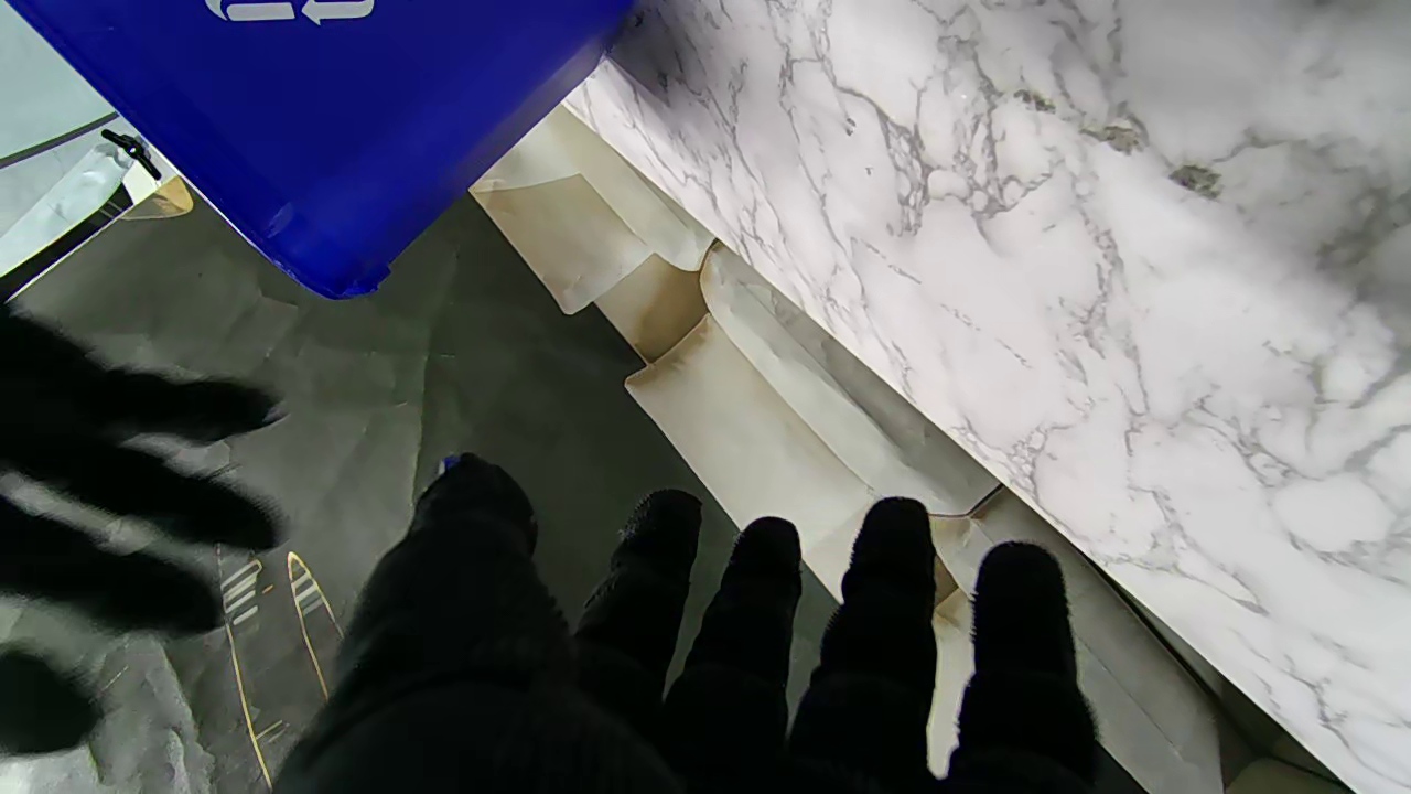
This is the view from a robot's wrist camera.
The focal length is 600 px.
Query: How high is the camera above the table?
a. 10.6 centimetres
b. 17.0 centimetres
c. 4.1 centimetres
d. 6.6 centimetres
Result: b
